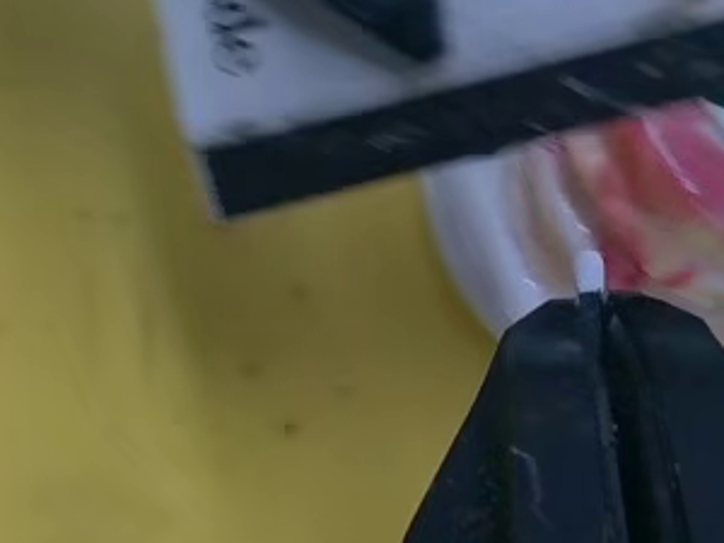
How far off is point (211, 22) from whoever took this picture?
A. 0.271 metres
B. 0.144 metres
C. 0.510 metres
B.
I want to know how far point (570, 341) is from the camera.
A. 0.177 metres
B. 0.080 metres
B.
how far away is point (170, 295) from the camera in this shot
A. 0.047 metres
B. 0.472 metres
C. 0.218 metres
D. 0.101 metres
C.
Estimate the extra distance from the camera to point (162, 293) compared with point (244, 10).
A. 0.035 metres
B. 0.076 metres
B.
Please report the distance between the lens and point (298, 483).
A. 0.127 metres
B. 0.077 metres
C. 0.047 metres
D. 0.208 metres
D.
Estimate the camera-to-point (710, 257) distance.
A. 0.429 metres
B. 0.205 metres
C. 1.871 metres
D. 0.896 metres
B.
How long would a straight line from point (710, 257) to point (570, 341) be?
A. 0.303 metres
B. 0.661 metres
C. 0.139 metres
C.
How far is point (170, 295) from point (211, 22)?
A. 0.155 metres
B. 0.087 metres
B.
